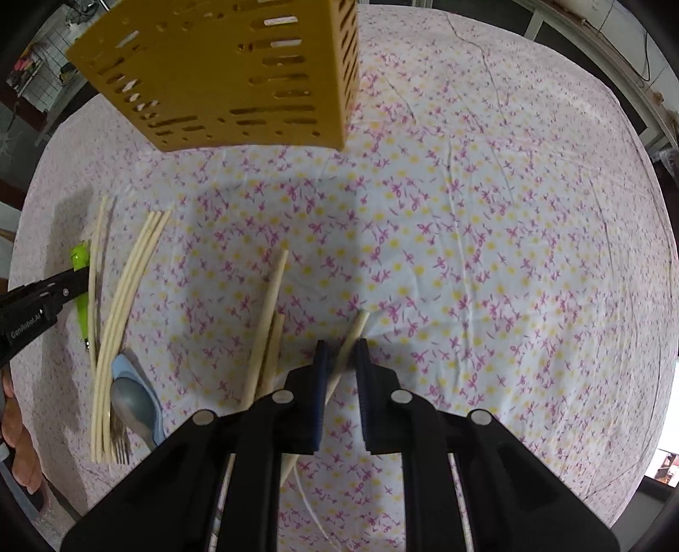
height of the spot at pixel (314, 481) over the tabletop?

about 0.0 cm

